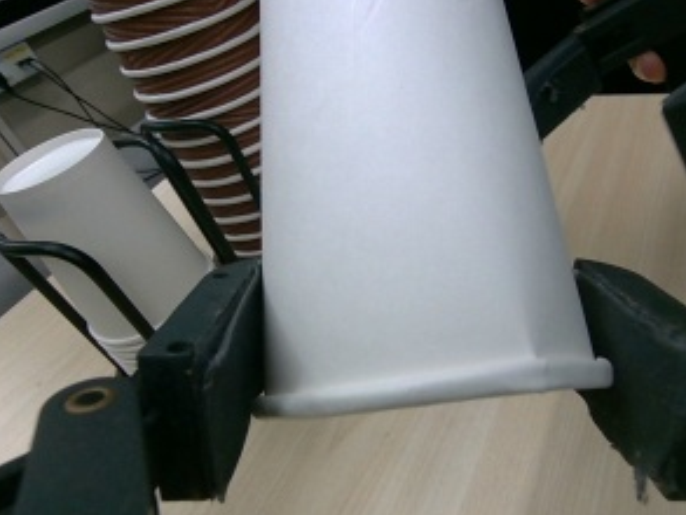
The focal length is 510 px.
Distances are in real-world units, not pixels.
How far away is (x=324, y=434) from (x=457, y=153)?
0.21 meters

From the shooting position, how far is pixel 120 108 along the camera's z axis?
64.44 inches

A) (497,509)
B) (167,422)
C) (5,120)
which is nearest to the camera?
(167,422)

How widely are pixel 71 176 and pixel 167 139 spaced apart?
82 millimetres

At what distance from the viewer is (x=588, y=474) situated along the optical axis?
0.672 ft

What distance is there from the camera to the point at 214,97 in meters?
0.28

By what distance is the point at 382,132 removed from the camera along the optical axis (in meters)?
0.07

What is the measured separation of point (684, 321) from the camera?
0.06m

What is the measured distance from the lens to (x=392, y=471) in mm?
233

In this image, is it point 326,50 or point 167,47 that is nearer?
point 326,50

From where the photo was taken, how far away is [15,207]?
0.23 meters

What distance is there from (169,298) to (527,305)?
0.23m

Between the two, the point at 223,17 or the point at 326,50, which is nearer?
the point at 326,50

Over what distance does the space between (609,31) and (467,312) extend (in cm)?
17.1

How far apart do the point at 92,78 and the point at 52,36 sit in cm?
14.3

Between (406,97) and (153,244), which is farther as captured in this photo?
(153,244)

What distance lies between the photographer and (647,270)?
10.75 inches

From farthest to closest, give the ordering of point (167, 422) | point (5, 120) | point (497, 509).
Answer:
point (5, 120) → point (497, 509) → point (167, 422)

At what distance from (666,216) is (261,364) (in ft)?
0.99

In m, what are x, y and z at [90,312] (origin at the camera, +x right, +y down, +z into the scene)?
(-0.125, 0.027, 0.261)

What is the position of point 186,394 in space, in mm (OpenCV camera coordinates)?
(-20, 18, 68)

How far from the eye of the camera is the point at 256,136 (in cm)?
29.4

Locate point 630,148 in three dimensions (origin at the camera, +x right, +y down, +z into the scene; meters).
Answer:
(0.210, -0.080, 0.357)
